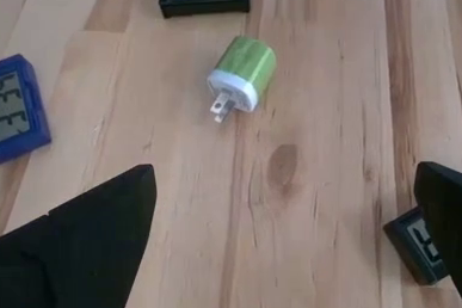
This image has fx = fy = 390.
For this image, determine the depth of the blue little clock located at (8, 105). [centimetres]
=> ~23.8 centimeters
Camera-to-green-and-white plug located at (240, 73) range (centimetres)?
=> ~22.3 centimeters
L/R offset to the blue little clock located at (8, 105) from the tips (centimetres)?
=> 16.5 centimeters to the left
